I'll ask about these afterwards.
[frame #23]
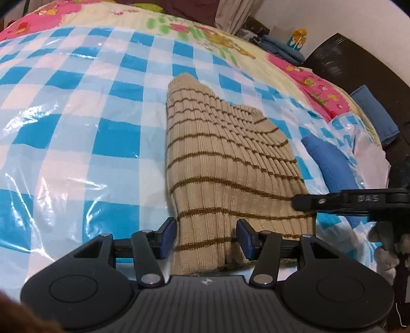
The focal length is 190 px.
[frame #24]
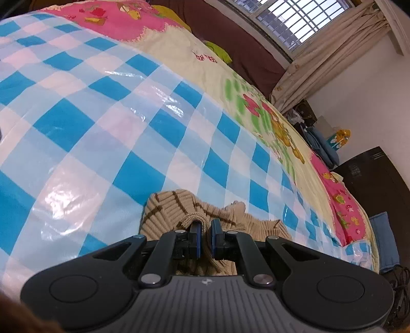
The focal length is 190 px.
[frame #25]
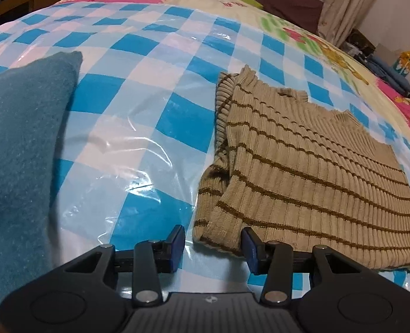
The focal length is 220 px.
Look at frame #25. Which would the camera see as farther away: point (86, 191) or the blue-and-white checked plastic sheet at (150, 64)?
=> blue-and-white checked plastic sheet at (150, 64)
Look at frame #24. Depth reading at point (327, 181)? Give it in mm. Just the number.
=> 976
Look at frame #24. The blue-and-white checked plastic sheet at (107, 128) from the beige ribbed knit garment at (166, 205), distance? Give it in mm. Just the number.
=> 114
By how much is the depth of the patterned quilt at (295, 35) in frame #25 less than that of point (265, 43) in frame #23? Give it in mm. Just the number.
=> 605
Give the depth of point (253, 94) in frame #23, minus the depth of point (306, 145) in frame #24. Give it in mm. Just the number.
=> -727
